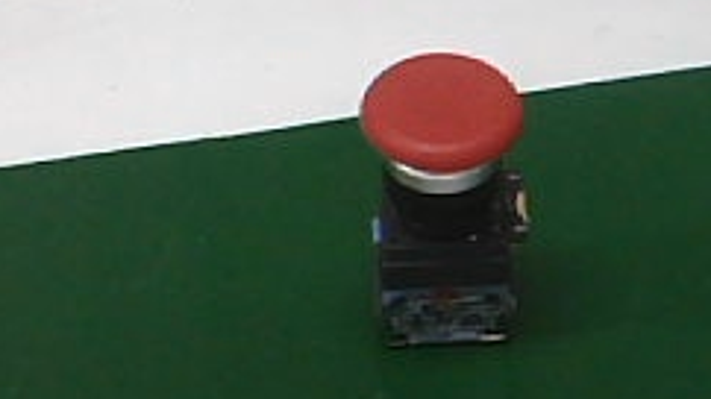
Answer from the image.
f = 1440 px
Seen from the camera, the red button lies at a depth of 320 mm.
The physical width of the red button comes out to 35 mm.
